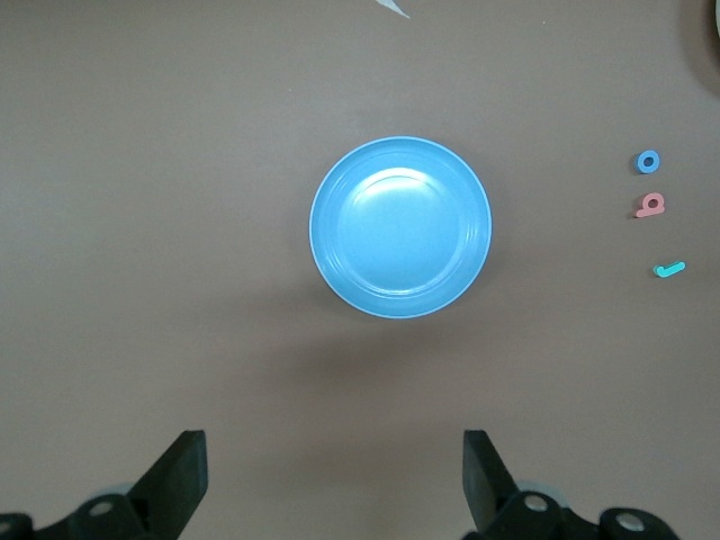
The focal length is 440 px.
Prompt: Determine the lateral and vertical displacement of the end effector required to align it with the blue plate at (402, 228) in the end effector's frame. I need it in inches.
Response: It's 2.1 inches right and 3.3 inches up in the gripper's frame.

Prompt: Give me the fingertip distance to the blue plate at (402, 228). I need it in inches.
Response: Something like 13.7 inches.

